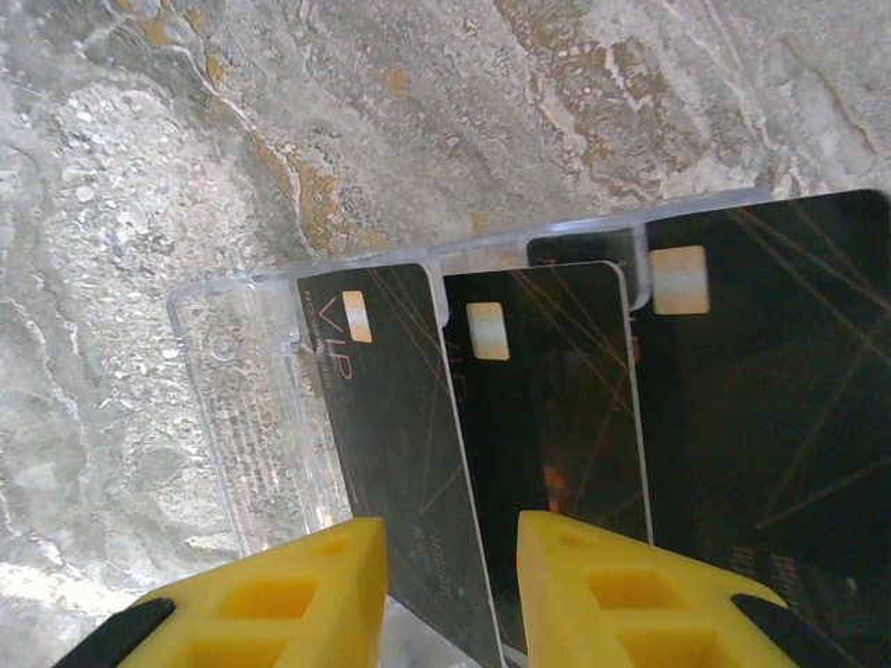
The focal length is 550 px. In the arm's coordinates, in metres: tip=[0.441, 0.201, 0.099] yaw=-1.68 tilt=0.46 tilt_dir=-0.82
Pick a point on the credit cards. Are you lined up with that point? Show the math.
Credit cards: pixel (543, 419)
Going straight down, the gripper lands at: (429, 506)
Error right in the image ≈ 0.018 m
Error up in the image ≈ 0.019 m
Image right, in the arm's axes = (cos(yaw), sin(yaw)) = (cos(-1.68), sin(-1.68)) = (-0.109, -0.994)
Image up, in the arm's axes = (-sin(yaw), cos(yaw)) = (0.994, -0.109)
Move = error right × image right + error up × image up = 0.018 × (-0.109, -0.994) + 0.019 × (0.994, -0.109) = (0.017, -0.020) m
New position = tip + move = (0.441, 0.201) + (0.017, -0.020) = (0.458, 0.181) m
Distance to move = √(0.017² + (-0.020)²) = 0.026 m
Lined up (within 0.02 m)? 0.026 ≥ 0.02, so no
